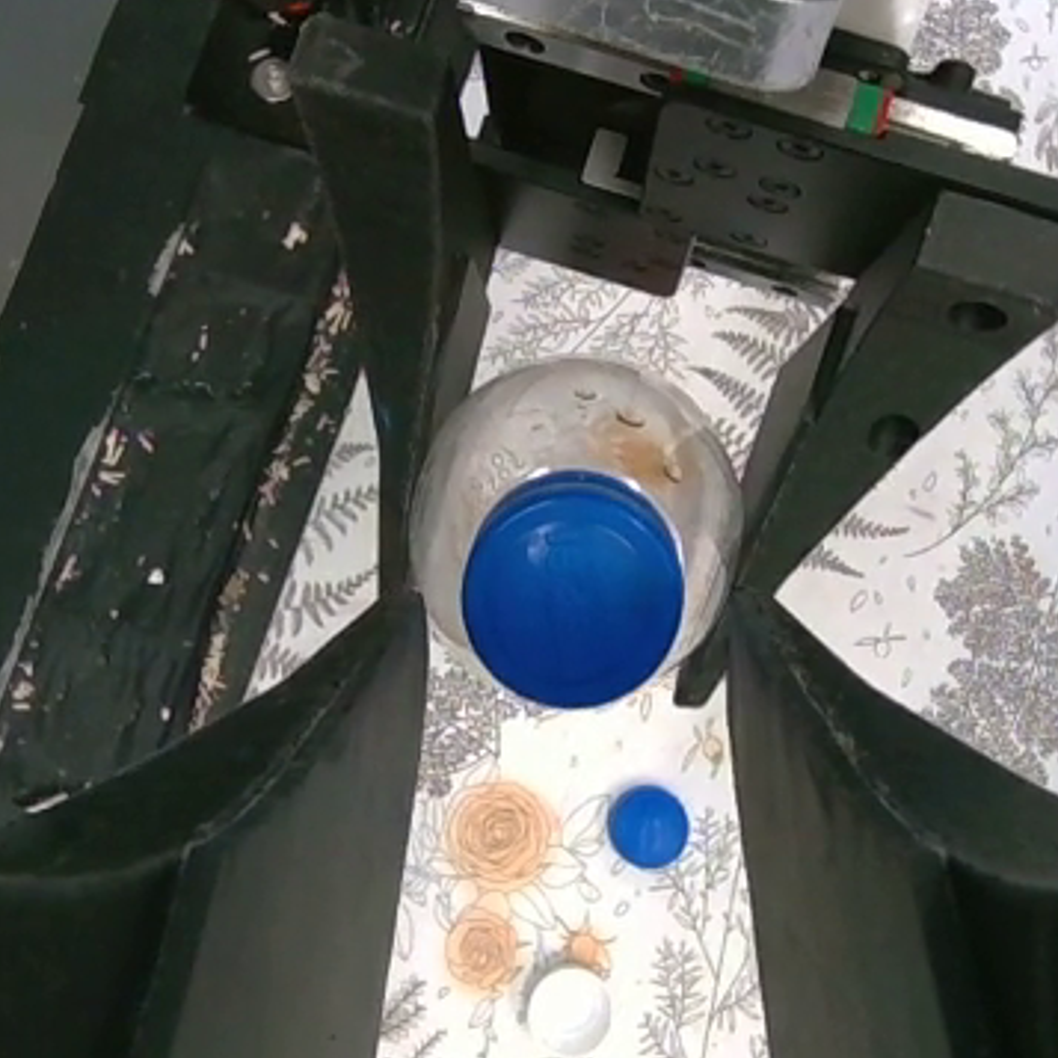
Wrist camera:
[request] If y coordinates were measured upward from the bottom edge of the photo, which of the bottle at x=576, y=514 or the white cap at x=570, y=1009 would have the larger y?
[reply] The bottle.
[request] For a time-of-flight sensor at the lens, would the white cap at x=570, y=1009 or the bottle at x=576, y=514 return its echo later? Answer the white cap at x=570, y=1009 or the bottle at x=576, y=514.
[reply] The white cap.
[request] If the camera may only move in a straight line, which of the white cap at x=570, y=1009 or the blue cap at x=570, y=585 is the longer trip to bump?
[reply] The white cap.
